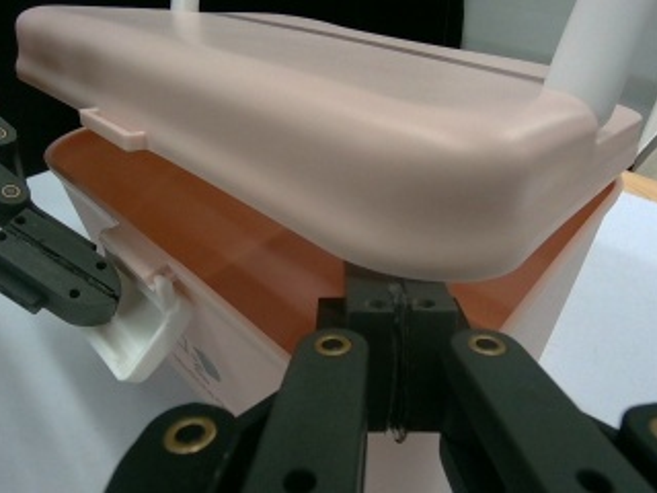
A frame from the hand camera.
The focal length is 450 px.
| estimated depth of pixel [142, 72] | 4.5 inches |
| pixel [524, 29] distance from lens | 60.5 inches |
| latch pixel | [140, 329] |
